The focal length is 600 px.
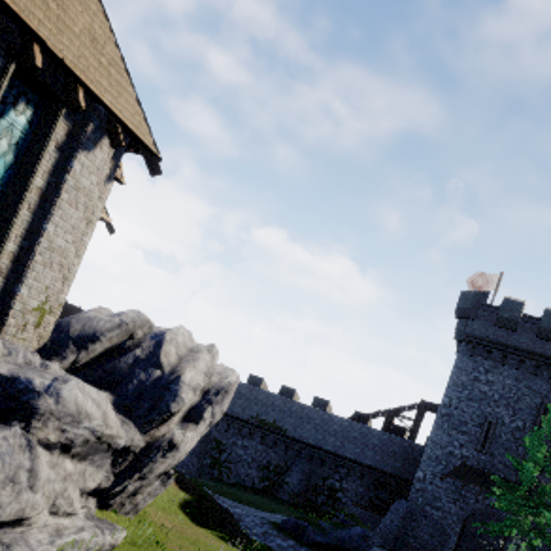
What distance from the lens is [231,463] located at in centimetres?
4363

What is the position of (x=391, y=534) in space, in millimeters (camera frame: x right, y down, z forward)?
(7009, 15800, 33795)

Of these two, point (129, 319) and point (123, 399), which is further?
point (129, 319)

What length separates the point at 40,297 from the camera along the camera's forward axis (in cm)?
1439

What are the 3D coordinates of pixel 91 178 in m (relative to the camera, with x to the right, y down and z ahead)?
(-4.10, -2.00, 15.09)

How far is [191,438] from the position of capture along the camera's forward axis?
16.8 metres

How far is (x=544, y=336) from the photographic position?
34887mm

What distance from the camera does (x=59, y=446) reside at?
1190 centimetres

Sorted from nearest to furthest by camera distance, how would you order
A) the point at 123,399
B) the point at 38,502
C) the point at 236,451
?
the point at 38,502 → the point at 123,399 → the point at 236,451

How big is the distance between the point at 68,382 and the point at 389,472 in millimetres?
31316

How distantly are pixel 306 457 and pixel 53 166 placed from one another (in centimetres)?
3222

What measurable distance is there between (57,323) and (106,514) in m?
4.94

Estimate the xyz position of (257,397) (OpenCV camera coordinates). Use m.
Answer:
(-1.20, 9.33, 44.26)

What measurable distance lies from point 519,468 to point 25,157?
78.7ft

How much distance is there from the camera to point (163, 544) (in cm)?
1544

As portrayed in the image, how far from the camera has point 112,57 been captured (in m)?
16.0

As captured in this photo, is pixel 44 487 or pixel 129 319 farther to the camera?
pixel 129 319

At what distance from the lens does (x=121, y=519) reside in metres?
16.1

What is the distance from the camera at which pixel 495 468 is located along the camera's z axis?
3377cm

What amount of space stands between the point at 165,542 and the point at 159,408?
4.42 m

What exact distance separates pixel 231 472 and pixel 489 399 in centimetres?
1965

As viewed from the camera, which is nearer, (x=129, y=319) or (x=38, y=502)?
(x=38, y=502)

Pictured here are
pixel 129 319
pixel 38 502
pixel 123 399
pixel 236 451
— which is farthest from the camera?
pixel 236 451
